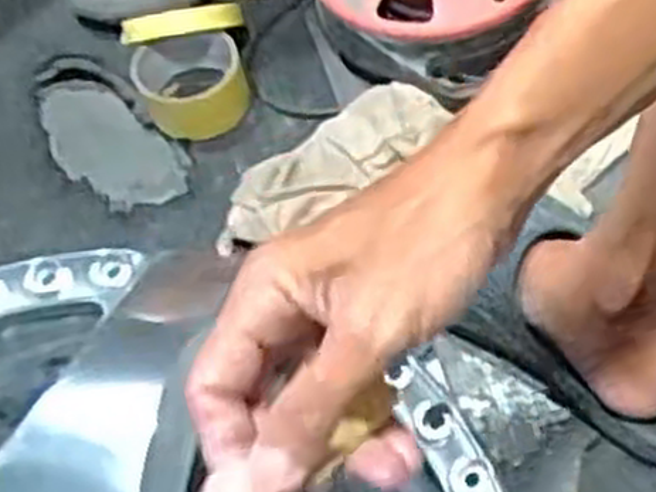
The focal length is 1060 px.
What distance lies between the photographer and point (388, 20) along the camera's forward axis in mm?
848

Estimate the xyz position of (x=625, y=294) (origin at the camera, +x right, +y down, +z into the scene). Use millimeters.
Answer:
(174, 30, 608)

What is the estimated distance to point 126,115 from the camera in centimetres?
97.3

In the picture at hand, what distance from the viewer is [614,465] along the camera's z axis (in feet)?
2.256

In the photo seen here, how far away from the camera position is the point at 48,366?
64.2cm

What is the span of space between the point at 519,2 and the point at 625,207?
282 millimetres

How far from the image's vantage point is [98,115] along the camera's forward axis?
98.3 centimetres

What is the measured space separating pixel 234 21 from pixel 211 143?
0.387 feet

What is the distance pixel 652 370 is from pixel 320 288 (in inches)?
13.04

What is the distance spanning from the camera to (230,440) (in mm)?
391

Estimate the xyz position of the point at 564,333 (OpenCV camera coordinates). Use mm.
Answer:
(145, 55, 643)

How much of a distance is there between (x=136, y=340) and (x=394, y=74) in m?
0.338

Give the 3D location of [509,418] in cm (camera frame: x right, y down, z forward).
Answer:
(12.4, 11.8, 72.3)

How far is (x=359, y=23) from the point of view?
0.856 m

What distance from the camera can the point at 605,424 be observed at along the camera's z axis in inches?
27.01

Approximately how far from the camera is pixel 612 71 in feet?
1.215
